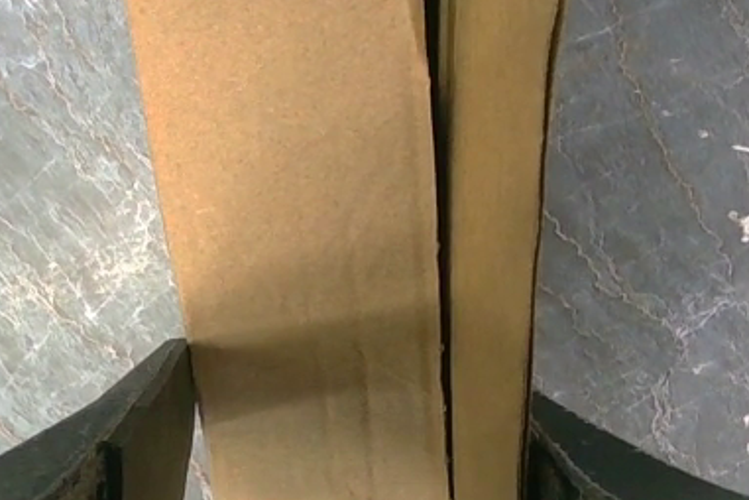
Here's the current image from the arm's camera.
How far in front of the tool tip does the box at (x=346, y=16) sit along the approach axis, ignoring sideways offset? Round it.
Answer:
Roughly 0.02 metres.
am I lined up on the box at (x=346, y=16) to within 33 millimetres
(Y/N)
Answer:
N
